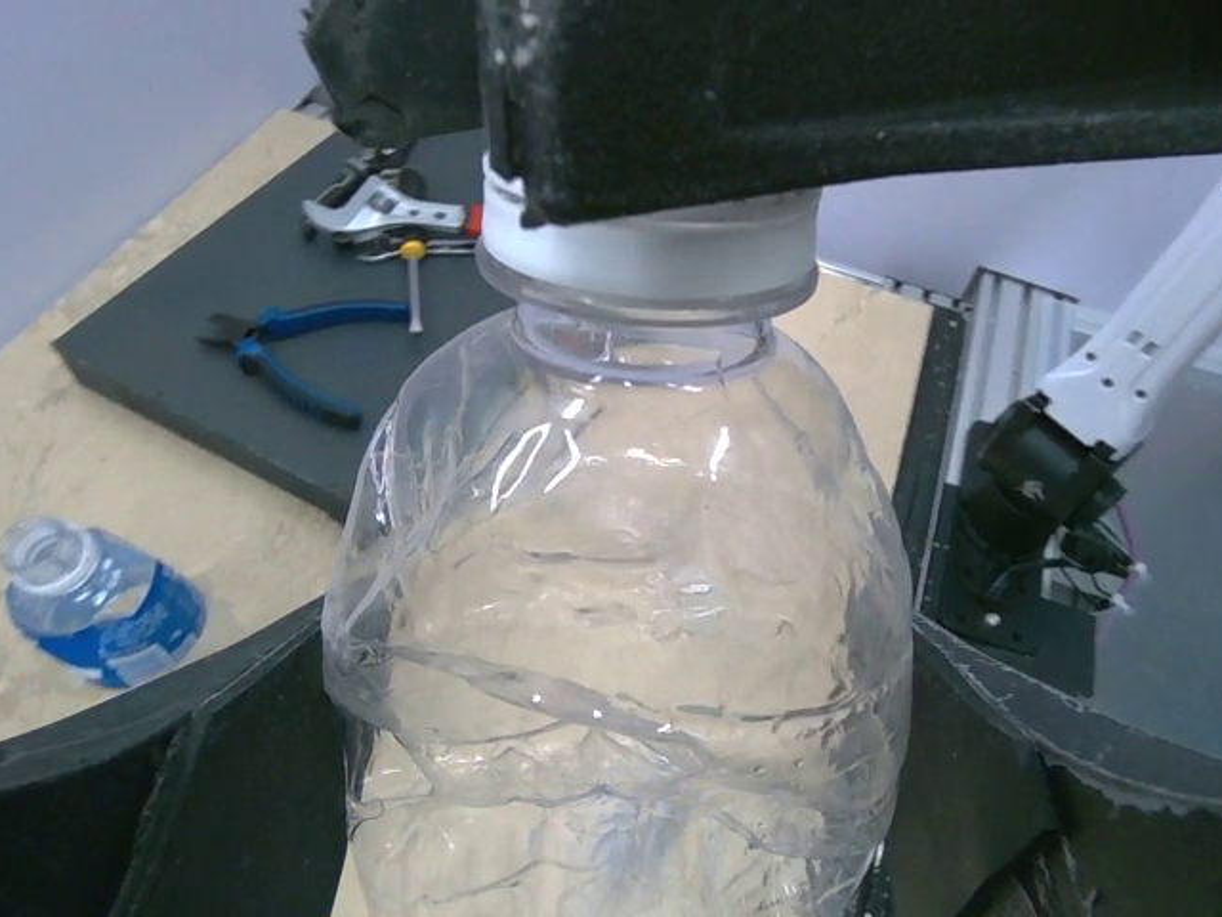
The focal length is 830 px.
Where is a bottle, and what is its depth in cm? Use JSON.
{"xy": [104, 606], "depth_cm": 36.8}
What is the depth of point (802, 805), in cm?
10.4
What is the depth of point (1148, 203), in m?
0.701
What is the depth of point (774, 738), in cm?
10.1
